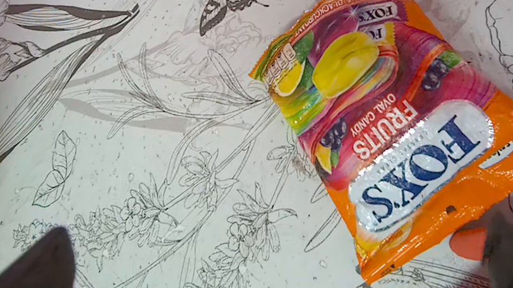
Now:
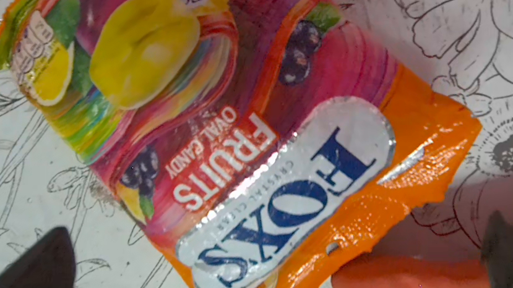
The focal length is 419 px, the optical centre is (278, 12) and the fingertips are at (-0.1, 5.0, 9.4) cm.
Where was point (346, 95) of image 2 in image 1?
[462, 99]
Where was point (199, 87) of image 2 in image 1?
[375, 82]
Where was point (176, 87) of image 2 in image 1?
[362, 81]
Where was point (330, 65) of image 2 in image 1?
[452, 83]
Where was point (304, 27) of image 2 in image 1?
[438, 63]
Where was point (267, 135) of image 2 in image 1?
[412, 112]
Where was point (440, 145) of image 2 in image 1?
out of view
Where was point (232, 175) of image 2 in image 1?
[390, 136]
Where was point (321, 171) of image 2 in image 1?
[444, 141]
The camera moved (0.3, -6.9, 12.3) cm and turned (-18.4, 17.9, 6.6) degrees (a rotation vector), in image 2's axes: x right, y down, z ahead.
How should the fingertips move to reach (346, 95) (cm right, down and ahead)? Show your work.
Same point in image 1: (462, 99)
Lens distortion: small
With the camera's turn undone = (462, 99) rotated by (18.4, -17.9, -6.6) degrees = (320, -52)
Disparity in y = -52 - 95 = -147 px
Pixels from centre = -52 - 12 = -64 px
Depth = (focal length × move down - pixels from centre × move ahead) / disparity = (419 × (-6.9) - (-64) × 12.3) / (-147) = (-2891.1 - (-787.2)) / (-147) = -2103.9 / (-147) = 14.3 cm
Right of the camera = (x - centre x) × depth / focal length = (346 - 278) × 14.3 / 419 = 2.3 cm
Down from the camera = (y - centre y) × depth / focal length = (95 - 12) × 14.3 / 419 = 2.8 cm
From the fingertips = (right, down, depth) - fingertips = (2.3, 2.8, 14.3) - (-0.1, 5.0, 9.4) = (2.4, -2.2, 4.9) cm
Between the fingers? no
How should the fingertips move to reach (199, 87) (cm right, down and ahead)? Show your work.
Same point in image 1: (375, 82)
Lens distortion: small
With the camera's turn undone = (375, 82) rotated by (18.4, -17.9, -6.6) degrees = (241, -58)
Disparity in y = -58 - 87 = -145 px
Pixels from centre = -58 - 12 = -70 px
Depth = (focal length × move down - pixels from centre × move ahead) / disparity = (419 × (-6.9) - (-70) × 12.3) / (-145) = (-2891.1 - (-861)) / (-145) = -2030.1 / (-145) = 14.0 cm
Right of the camera = (x - centre x) × depth / focal length = (199 - 278) × 14.0 / 419 = -2.6 cm
Down from the camera = (y - centre y) × depth / focal length = (87 - 12) × 14.0 / 419 = 2.5 cm
From the fingertips = (right, down, depth) - fingertips = (-2.6, 2.5, 14.0) - (-0.1, 5.0, 9.4) = (-2.5, -2.5, 4.6) cm
Between the fingers? no
